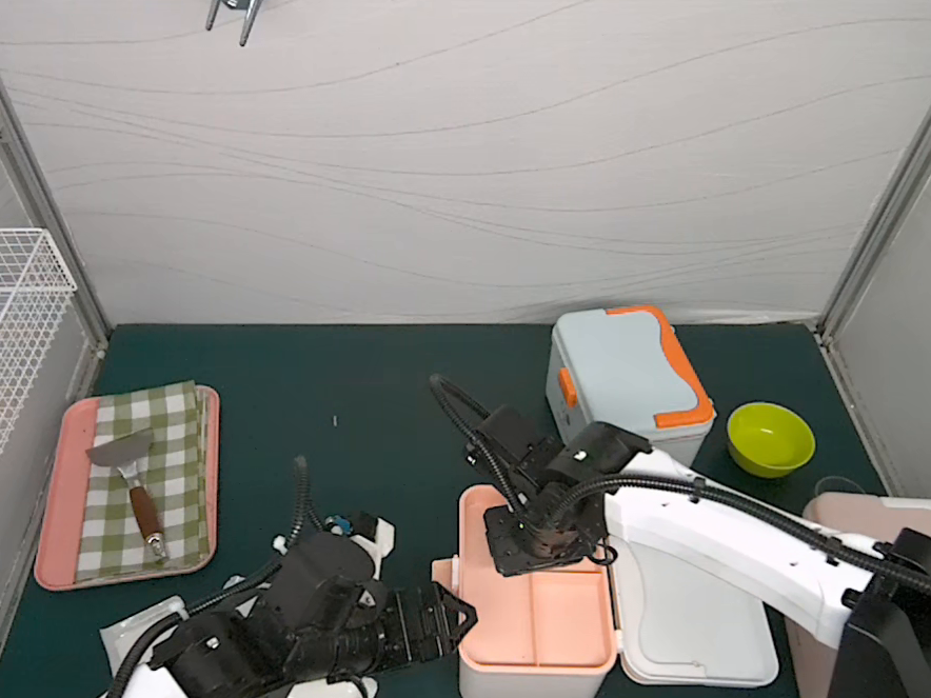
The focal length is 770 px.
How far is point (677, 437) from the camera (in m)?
0.910
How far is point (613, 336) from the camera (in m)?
1.027
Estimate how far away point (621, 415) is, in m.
0.931
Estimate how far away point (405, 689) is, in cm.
86.4
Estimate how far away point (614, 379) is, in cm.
97.9
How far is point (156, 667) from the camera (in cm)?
53.1
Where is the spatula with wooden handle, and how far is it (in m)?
(136, 445), 1.082 m
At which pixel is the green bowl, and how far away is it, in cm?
(766, 438), 108.6 cm
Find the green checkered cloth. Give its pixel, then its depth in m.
(175, 472), 1.050 m
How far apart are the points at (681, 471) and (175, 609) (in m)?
0.398
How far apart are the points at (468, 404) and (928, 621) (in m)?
0.415
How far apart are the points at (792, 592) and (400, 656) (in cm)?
31.8
